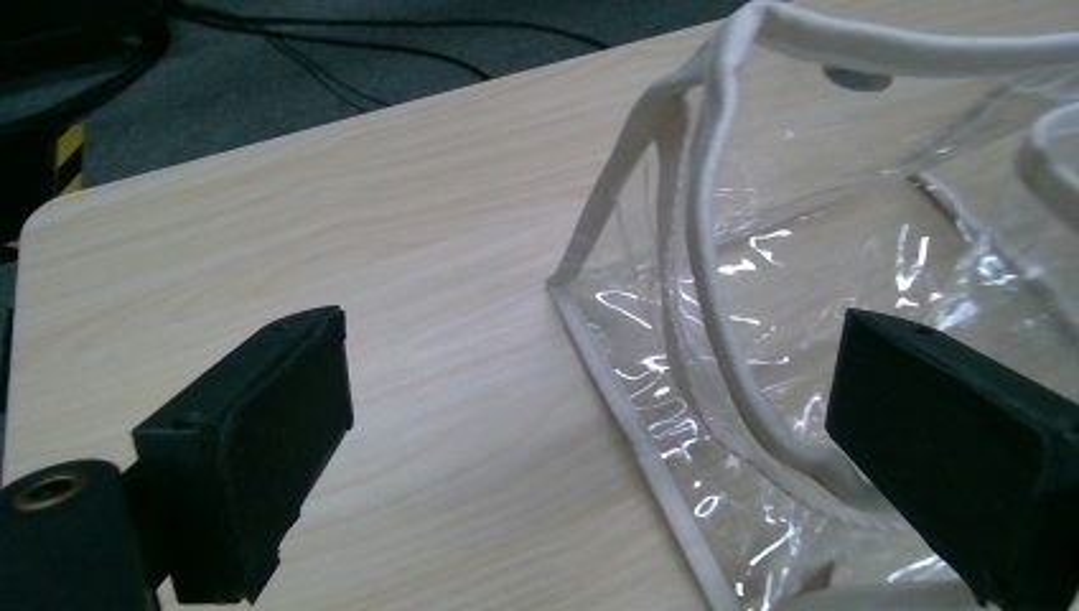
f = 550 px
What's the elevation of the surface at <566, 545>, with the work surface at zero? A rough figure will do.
0 mm
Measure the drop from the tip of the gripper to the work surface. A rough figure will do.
165 mm
